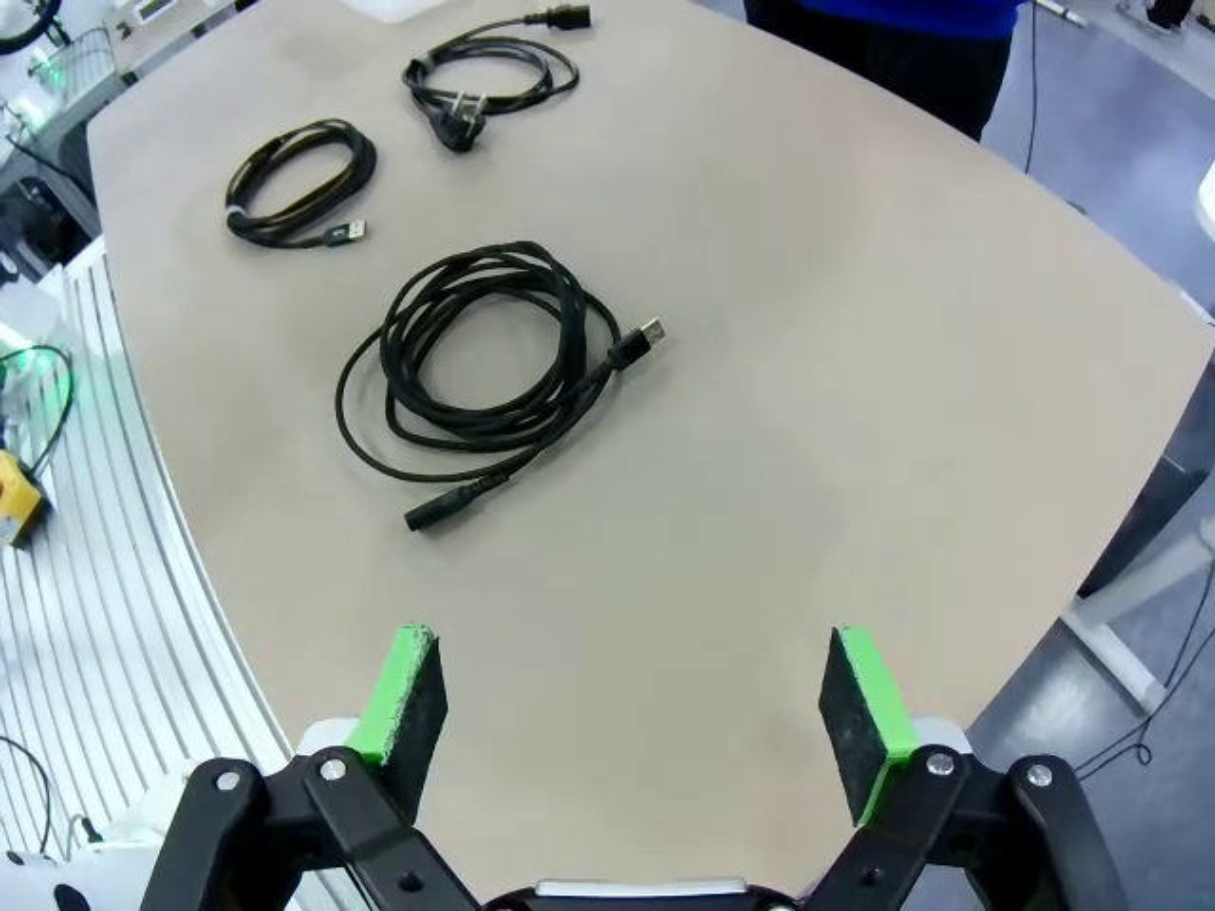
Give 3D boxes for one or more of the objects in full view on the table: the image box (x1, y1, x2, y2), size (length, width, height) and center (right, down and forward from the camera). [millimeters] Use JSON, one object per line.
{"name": "black power cord", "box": [334, 241, 664, 531], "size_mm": [162, 158, 28], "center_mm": [-82, -56, 382]}

